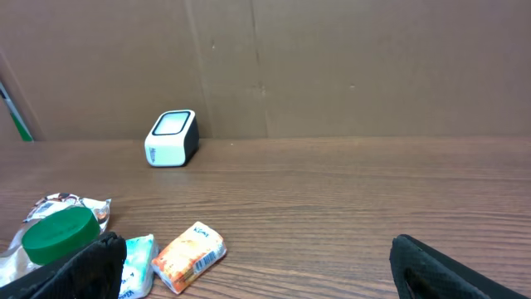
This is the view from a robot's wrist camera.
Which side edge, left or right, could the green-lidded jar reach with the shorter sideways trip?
Left.
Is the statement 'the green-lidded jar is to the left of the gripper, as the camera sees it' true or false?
True.
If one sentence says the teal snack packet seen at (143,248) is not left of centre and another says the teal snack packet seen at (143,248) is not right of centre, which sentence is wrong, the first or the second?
The first.
